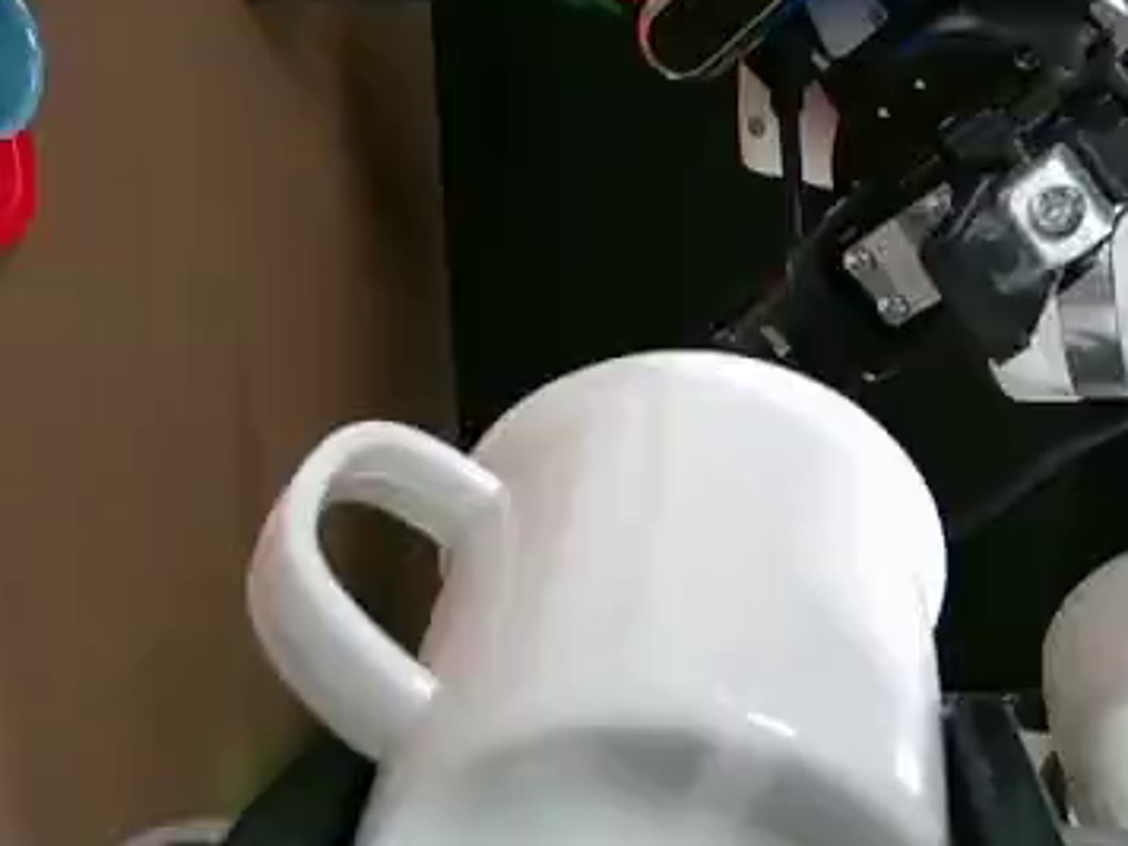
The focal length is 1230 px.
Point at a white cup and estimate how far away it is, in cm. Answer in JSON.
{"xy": [654, 834], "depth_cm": 12.8}
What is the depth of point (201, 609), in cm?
89.0
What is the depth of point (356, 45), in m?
1.134
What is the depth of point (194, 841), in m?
0.107
